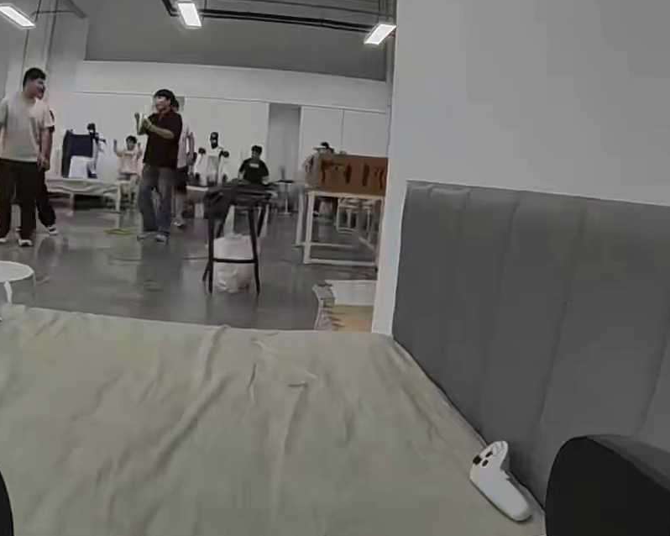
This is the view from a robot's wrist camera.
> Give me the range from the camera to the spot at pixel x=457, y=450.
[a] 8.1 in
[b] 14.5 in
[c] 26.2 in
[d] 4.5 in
c
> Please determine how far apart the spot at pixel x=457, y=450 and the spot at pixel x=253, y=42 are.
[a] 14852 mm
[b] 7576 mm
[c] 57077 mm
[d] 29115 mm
b
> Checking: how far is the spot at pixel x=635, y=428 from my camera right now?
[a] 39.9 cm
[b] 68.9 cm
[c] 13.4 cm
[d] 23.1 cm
a
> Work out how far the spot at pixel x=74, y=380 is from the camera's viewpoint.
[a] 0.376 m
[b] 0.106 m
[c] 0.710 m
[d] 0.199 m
c
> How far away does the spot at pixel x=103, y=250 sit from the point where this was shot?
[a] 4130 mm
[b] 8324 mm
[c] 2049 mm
a
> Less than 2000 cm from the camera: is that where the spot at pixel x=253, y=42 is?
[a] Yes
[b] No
a
